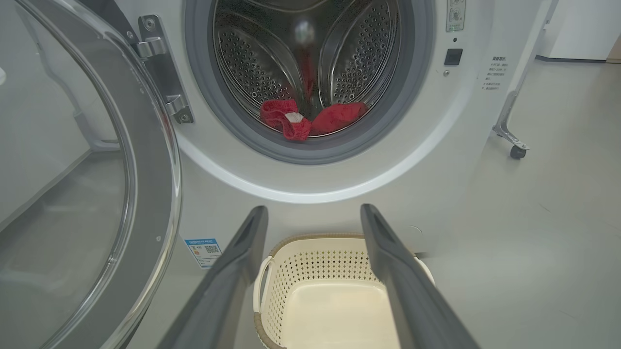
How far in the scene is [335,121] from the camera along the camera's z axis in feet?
1.287

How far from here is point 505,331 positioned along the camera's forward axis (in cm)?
49.9

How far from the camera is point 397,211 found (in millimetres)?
495

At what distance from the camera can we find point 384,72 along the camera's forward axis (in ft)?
1.179

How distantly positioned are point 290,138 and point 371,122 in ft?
0.431

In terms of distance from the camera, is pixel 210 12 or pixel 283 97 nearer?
pixel 210 12

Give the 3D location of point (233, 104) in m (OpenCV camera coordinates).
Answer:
(-0.117, -0.121, 0.352)

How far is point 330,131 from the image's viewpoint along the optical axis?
393mm

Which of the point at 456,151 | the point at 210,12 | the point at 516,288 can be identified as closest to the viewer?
the point at 210,12

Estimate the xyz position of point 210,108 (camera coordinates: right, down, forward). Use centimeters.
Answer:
(-15.2, -11.6, 35.3)

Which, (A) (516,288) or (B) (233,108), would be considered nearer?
(B) (233,108)

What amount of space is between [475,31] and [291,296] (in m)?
0.533

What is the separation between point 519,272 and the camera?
623mm

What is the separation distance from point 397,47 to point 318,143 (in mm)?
182

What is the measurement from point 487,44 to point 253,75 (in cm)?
34.1

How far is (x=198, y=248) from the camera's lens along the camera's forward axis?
50.4 cm

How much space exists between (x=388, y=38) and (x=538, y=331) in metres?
0.705

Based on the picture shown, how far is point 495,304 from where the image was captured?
546 mm

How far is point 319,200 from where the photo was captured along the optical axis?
1.498 ft

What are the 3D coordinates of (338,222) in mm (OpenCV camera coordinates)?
(56, 77, 480)

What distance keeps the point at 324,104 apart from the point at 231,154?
0.185m

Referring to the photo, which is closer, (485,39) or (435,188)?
(485,39)

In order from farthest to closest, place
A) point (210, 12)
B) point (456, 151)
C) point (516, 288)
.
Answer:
point (516, 288) → point (456, 151) → point (210, 12)
